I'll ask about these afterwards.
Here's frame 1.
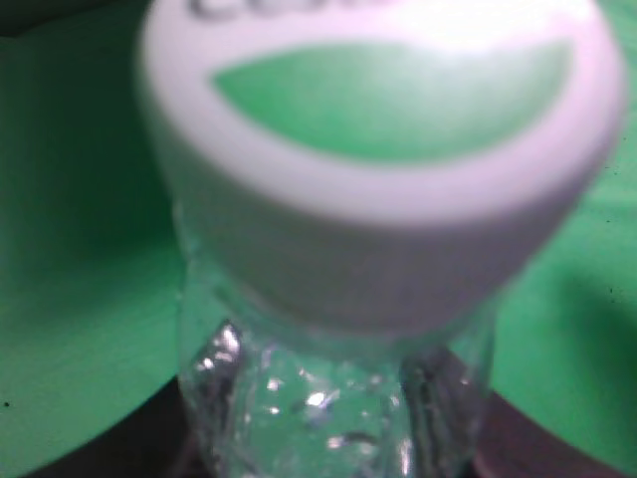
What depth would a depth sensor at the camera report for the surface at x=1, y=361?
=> Roughly 35.7 centimetres.
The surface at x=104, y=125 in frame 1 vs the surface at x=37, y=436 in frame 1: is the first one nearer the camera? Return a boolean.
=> False
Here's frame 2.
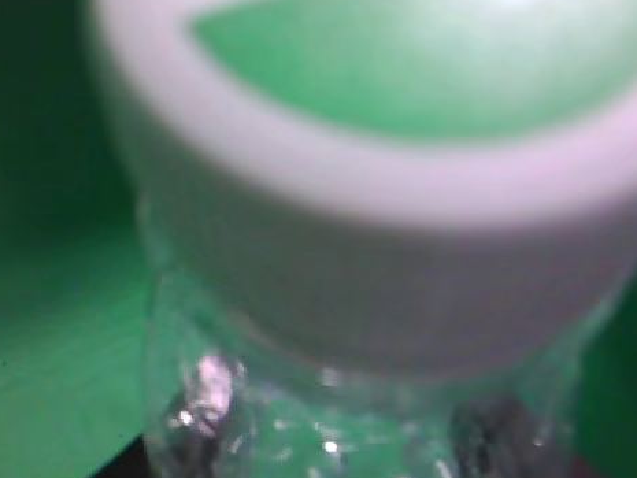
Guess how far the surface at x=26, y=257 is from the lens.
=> 40.4 centimetres or so.
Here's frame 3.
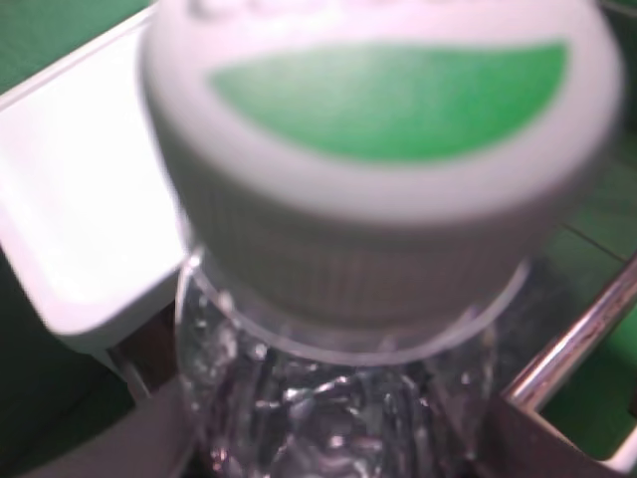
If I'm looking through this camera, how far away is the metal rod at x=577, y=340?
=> The depth is 18.7 centimetres.
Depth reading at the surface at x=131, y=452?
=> 6.5 centimetres.
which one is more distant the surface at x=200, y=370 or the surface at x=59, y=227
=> Looks like the surface at x=59, y=227.
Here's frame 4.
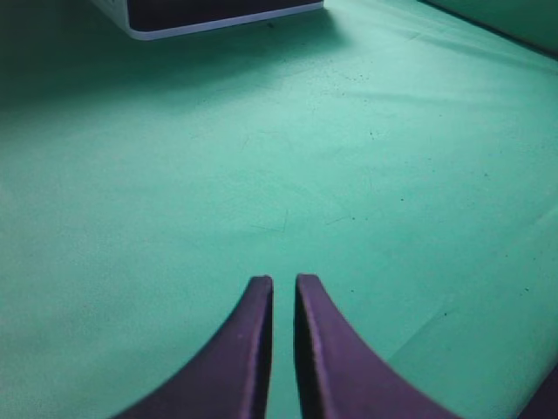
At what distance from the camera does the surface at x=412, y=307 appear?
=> Depth: 32.0 centimetres.
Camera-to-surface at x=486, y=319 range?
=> 32.2 centimetres from the camera.
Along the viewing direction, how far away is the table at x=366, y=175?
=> Its depth is about 42.3 centimetres.
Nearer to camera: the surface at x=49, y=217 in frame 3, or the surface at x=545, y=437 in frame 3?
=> That's the surface at x=545, y=437 in frame 3.
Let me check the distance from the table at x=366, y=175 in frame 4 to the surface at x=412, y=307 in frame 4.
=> Around 14.7 centimetres, point to point.
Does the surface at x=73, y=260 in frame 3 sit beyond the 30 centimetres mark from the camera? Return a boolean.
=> False
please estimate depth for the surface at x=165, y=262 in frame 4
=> 32.0 centimetres or so.
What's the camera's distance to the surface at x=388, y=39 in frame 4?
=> Depth: 66.2 centimetres.
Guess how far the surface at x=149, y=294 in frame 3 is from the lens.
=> I'd estimate 21.0 centimetres.
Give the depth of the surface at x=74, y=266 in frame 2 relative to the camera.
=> Depth: 40.1 centimetres.
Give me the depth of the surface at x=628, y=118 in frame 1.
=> Looks like 49.7 centimetres.
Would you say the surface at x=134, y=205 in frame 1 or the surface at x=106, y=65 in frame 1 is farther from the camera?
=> The surface at x=106, y=65 in frame 1 lies farther out.
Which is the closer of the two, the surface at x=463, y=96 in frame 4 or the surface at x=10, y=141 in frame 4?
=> I'd say the surface at x=10, y=141 in frame 4.
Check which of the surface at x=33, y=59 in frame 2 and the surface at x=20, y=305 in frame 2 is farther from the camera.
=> The surface at x=33, y=59 in frame 2, it's more distant.
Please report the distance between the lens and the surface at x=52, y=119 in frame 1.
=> Its depth is about 47.7 centimetres.
